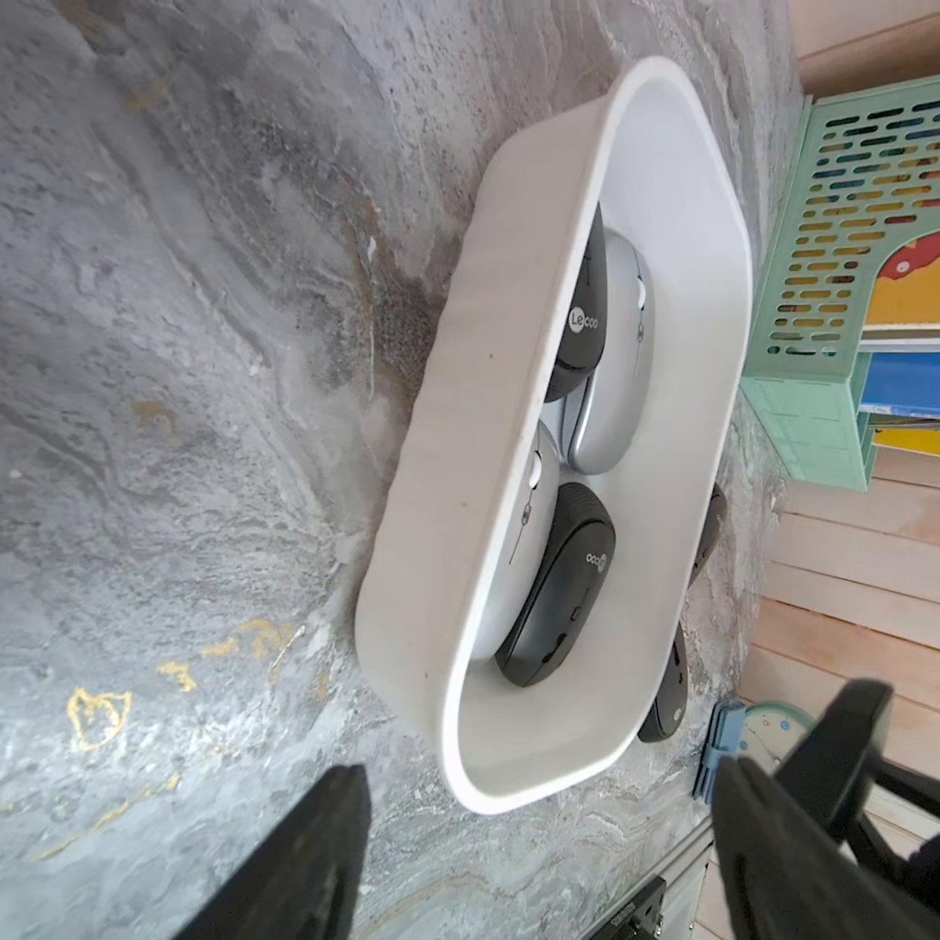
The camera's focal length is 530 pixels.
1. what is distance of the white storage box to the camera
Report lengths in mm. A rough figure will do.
roughly 200 mm
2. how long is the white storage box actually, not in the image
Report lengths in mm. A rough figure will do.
roughly 226 mm
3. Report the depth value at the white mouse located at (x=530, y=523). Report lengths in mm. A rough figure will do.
roughly 216 mm
